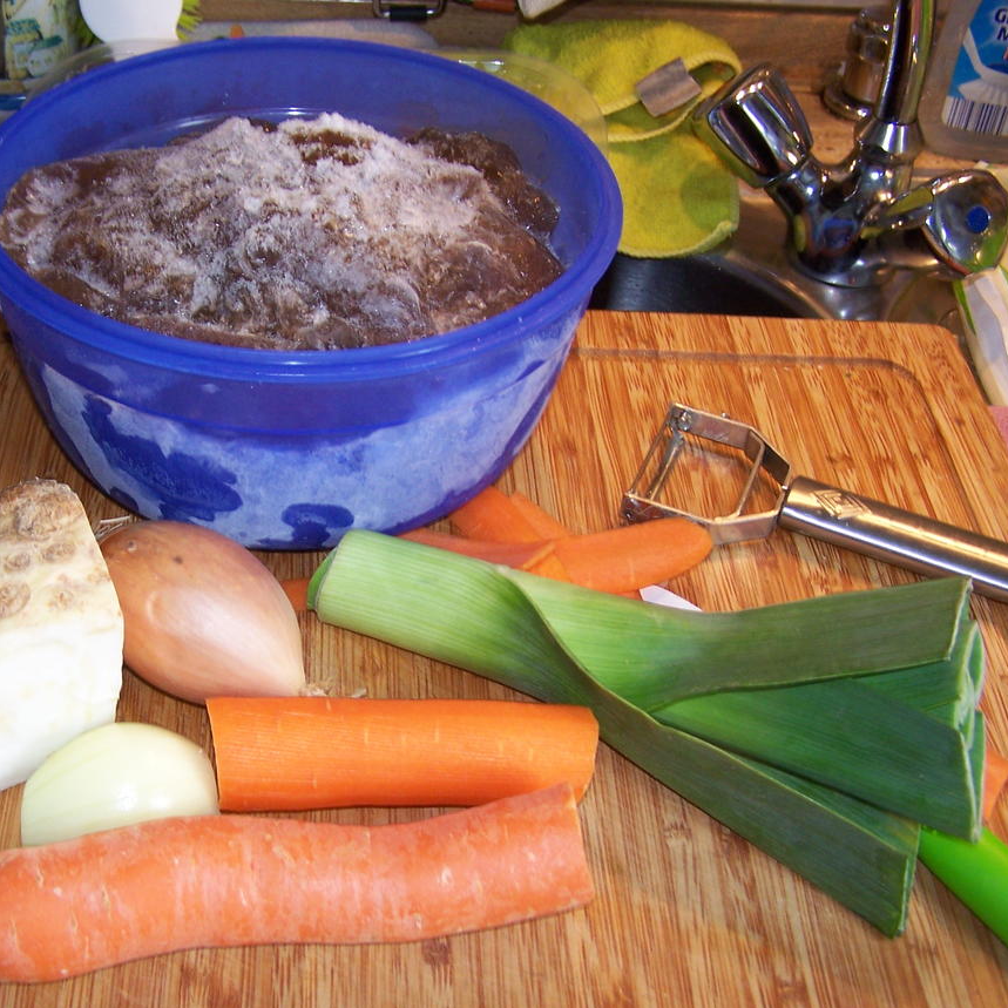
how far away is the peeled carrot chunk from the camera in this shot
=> 0.45 m.
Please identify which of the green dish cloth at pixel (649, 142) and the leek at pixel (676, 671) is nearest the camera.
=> The leek.
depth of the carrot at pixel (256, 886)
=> 0.42 m.
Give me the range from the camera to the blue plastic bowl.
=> 0.44 m.
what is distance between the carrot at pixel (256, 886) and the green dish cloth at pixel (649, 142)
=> 0.38 m.
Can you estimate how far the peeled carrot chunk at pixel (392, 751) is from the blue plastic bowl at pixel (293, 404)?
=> 0.10 m.
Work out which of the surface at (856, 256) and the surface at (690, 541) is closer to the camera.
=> The surface at (690, 541).
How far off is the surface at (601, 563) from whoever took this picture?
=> 0.50 m.
